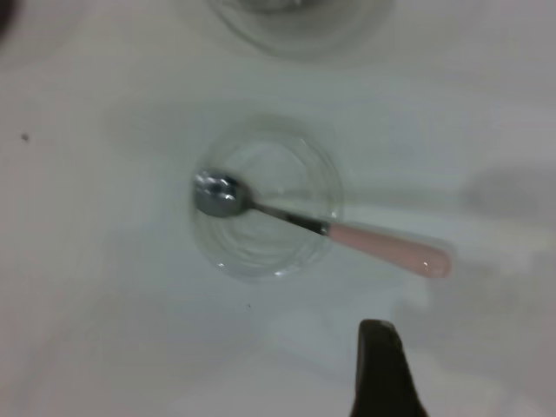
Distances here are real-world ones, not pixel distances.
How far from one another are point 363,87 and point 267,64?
5.8 cm

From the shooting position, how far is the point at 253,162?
0.31 metres

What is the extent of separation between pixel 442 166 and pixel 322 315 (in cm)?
10.3

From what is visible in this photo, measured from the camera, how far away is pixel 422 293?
0.911ft

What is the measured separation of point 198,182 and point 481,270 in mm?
164

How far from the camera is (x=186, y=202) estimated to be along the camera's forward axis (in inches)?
12.52

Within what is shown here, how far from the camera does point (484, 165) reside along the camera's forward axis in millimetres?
271

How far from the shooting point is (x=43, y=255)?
0.35 metres

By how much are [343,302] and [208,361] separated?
0.290 feet

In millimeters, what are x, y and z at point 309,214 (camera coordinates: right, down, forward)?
(20, 1, 296)

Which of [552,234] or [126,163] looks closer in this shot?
[552,234]

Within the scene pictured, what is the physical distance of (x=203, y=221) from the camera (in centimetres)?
31.5

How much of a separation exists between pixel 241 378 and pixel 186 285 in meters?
0.06

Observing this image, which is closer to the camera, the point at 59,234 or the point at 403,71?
the point at 403,71

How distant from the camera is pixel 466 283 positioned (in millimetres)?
272

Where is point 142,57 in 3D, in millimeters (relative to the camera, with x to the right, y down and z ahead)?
(-81, -96, 329)

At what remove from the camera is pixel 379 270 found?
0.28 m

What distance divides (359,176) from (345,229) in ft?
0.10

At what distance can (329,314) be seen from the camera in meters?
0.29

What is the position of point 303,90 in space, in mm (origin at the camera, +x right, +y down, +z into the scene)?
(17, -69, 300)

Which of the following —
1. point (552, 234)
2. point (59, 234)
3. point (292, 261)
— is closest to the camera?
point (552, 234)

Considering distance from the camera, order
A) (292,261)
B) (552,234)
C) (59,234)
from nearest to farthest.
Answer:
(552,234) < (292,261) < (59,234)
